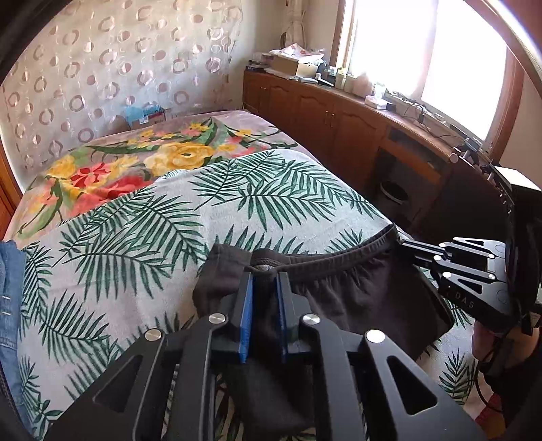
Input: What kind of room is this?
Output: A bedroom.
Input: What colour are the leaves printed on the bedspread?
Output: The printed leaves are green.
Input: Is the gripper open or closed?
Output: The gripper looks closed, with its fingers close together.
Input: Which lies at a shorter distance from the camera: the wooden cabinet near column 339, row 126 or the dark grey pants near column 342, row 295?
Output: The dark grey pants, I think.
